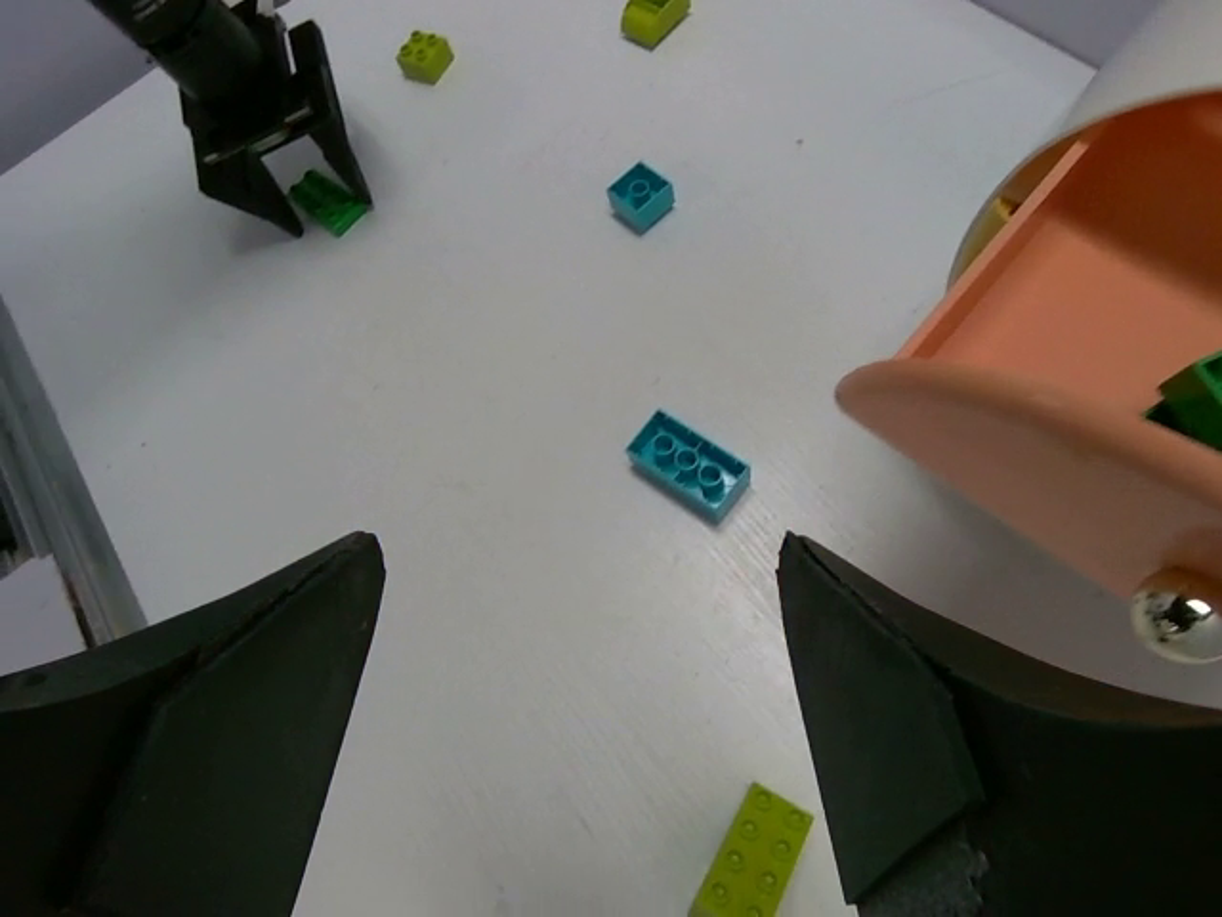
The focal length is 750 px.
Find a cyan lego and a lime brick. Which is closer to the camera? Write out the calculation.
Cyan lego: pixel (690, 467), depth ≈ 42.4 cm
Lime brick: pixel (753, 868), depth ≈ 32.1 cm
Depths: 32.1 < 42.4
Closer: lime brick
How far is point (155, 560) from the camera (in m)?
0.483
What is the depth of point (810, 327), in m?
0.453
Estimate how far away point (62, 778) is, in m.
0.063
